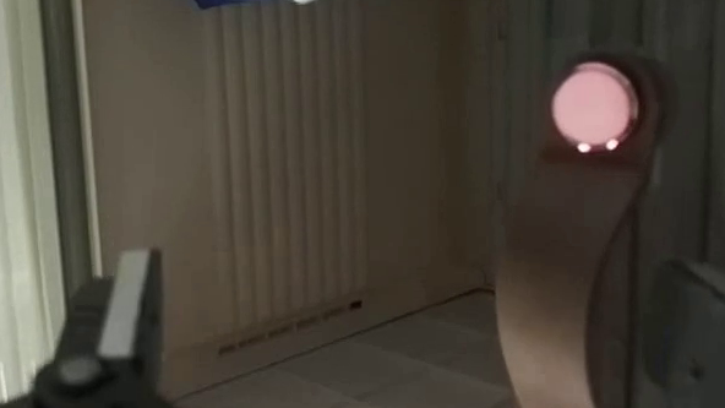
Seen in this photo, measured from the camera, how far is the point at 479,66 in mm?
510

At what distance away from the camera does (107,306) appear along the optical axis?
13.4 cm

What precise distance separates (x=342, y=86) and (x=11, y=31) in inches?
7.38

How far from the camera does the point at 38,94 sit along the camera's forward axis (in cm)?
31.2

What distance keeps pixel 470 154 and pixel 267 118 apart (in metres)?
0.14

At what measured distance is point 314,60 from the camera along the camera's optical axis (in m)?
0.44

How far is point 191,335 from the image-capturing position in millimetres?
414

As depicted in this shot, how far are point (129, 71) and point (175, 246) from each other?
0.272ft

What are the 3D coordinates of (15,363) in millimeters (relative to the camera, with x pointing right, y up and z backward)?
(-130, -60, -324)

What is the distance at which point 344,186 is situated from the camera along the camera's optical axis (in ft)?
1.52

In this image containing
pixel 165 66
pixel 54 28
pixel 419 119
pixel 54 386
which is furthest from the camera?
pixel 419 119

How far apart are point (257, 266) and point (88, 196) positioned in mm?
125

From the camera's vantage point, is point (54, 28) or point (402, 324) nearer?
point (54, 28)

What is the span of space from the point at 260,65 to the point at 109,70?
0.08 m

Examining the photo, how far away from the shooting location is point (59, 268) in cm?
32.8

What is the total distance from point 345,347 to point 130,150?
0.536 ft

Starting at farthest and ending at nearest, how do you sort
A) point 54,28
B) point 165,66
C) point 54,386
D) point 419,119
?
point 419,119 > point 165,66 > point 54,28 > point 54,386

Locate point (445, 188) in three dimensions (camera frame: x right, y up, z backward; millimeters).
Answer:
(45, 9, -513)

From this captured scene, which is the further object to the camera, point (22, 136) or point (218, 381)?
point (218, 381)

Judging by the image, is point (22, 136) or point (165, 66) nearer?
point (22, 136)

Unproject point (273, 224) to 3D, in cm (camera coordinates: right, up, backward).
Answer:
(-4.4, -1.0, -43.8)

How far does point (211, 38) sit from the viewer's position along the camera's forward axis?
39.6 cm

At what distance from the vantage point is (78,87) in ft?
1.03
